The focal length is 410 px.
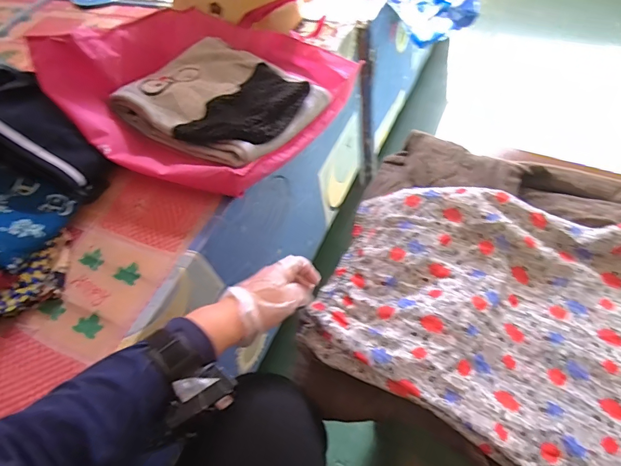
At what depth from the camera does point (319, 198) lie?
0.95m

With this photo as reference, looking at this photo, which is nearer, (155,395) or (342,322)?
(155,395)

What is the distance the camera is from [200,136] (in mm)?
636

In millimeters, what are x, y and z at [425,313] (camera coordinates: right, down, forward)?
(138, 97, 497)

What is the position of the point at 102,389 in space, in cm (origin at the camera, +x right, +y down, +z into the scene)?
(-17.7, 13.3, 35.3)

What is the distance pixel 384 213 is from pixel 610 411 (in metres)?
0.34

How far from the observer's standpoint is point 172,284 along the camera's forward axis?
21.38 inches

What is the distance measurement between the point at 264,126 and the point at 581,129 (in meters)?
1.18

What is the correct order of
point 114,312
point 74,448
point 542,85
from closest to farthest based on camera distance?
1. point 74,448
2. point 114,312
3. point 542,85

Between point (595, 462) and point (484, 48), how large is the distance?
1544mm

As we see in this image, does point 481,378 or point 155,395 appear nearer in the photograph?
point 155,395

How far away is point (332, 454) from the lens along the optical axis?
83.1 cm

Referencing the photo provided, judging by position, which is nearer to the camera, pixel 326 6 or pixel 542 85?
pixel 326 6

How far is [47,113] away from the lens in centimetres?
61.9

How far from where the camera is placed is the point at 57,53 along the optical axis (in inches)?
24.84

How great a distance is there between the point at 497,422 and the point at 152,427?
0.36 meters

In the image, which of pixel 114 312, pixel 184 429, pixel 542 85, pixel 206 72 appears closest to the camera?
pixel 184 429

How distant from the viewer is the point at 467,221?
0.56 m

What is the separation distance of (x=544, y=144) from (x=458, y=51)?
1.678 ft

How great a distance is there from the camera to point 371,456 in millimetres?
829

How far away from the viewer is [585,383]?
0.47 m

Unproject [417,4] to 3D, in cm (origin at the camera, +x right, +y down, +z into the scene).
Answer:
(24.6, -52.3, 94.9)

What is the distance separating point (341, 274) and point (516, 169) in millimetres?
303
